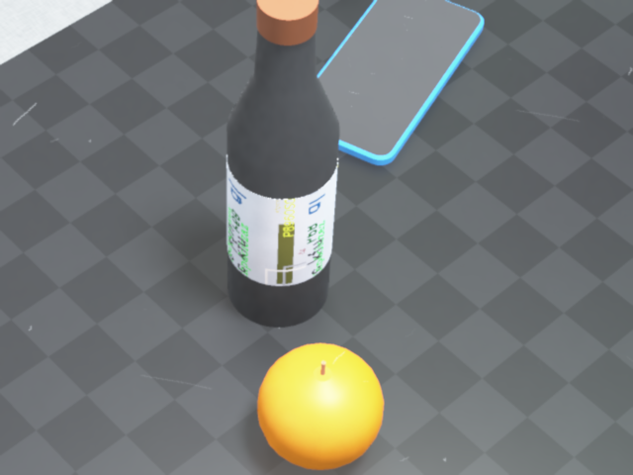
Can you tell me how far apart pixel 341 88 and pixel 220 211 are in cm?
12.5

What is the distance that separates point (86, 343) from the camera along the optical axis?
38.40 inches

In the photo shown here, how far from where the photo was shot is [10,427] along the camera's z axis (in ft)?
3.077

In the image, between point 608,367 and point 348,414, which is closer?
point 348,414

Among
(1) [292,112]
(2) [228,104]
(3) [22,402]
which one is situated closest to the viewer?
(1) [292,112]

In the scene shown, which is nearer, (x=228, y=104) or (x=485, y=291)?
(x=485, y=291)

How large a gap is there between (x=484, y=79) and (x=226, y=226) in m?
0.211

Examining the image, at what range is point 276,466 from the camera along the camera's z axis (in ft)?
3.047

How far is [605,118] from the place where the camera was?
3.619 ft

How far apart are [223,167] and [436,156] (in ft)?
0.445

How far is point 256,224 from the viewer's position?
0.919 m

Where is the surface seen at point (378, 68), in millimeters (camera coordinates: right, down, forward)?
(40, -110, 1112)

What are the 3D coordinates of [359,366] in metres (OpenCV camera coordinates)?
(0.023, 0.069, 0.904)

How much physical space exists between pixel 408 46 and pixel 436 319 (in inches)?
8.60

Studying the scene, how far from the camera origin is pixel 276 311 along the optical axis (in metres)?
0.975

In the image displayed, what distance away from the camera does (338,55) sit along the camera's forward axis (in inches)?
44.03

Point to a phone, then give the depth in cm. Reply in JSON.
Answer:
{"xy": [395, 71], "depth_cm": 111.1}

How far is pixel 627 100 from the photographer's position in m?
1.114
